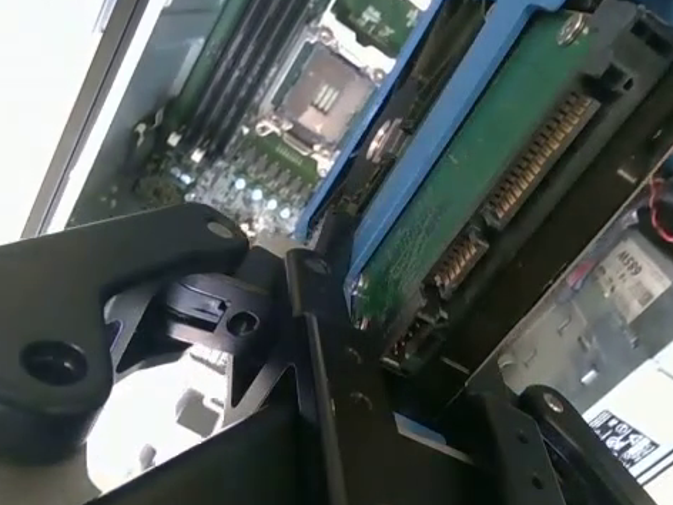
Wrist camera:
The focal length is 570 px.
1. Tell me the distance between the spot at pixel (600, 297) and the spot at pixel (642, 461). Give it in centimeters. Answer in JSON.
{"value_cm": 11.6}
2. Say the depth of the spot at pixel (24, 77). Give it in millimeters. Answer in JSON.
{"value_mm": 476}
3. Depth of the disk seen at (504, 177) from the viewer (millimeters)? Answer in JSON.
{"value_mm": 95}
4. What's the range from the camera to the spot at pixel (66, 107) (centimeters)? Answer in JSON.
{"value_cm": 30.6}
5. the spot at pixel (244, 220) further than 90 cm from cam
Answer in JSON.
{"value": false}
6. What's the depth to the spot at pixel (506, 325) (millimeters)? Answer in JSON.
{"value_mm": 100}
